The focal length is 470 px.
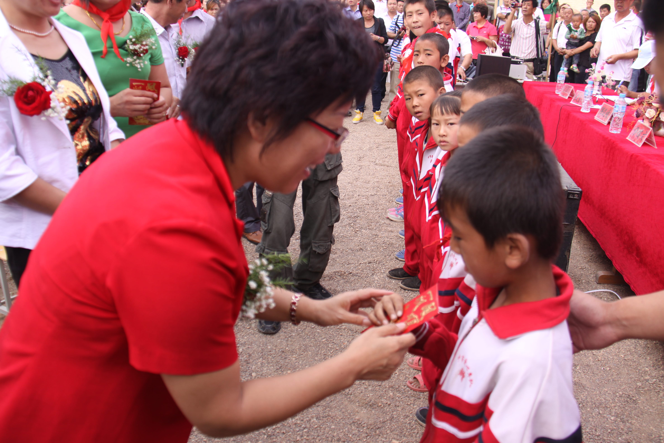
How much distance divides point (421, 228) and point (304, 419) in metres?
1.43

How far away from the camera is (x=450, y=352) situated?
168 cm

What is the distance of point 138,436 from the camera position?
1.19 metres

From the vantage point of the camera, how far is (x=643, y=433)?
2.57m

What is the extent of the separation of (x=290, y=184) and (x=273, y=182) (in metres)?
0.05

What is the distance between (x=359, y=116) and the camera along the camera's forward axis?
959 centimetres

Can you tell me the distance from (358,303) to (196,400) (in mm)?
809

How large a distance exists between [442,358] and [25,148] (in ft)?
6.25

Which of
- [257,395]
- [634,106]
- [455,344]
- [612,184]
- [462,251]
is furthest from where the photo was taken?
[634,106]

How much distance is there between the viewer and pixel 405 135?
4.47 meters

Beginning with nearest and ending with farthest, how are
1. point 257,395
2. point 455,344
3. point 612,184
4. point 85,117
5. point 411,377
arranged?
point 257,395
point 455,344
point 85,117
point 411,377
point 612,184

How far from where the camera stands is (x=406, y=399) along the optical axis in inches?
112

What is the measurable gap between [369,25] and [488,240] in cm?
960

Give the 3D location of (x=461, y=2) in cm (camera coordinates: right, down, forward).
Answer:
(311, -526, 1120)

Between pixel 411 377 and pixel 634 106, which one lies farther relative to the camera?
pixel 634 106

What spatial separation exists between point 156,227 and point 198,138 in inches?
11.4

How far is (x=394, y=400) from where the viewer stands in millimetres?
2830

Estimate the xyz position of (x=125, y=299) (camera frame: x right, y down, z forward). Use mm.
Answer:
(-414, 156, 931)

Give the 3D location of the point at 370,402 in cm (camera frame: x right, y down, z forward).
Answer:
(23, 109, 280)

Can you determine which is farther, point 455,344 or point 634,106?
point 634,106

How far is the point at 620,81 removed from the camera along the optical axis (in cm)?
779

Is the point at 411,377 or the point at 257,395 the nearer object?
the point at 257,395

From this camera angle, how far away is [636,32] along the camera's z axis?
7566 mm
